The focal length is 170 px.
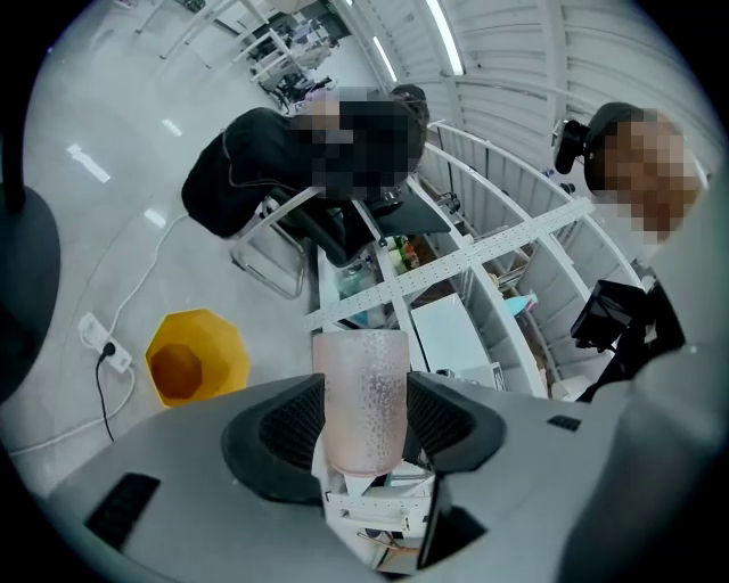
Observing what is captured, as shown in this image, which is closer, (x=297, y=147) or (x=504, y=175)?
(x=297, y=147)

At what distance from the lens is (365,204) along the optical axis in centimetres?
62.0

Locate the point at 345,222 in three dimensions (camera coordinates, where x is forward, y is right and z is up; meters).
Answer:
(1.018, -0.119, 0.413)

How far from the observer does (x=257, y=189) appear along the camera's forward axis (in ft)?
1.67

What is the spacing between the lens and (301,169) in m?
0.49

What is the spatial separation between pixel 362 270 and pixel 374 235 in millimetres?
505

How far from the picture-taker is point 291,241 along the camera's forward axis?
1.16 metres

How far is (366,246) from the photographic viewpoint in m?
0.78

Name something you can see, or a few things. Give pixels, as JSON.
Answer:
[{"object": "bin", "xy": [196, 356]}, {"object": "cup", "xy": [362, 393]}]

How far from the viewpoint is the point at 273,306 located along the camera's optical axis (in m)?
0.83

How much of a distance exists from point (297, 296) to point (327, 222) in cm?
48.6

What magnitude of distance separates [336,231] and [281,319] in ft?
1.76

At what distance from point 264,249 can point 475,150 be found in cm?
206.7

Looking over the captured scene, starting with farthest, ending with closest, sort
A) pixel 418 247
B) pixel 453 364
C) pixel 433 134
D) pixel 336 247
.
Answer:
1. pixel 433 134
2. pixel 418 247
3. pixel 336 247
4. pixel 453 364

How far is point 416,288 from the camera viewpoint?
2.703 feet

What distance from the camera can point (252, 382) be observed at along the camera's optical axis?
558mm

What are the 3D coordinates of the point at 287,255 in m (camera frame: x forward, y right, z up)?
(1.091, -0.521, 0.227)

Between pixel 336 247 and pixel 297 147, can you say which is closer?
pixel 297 147
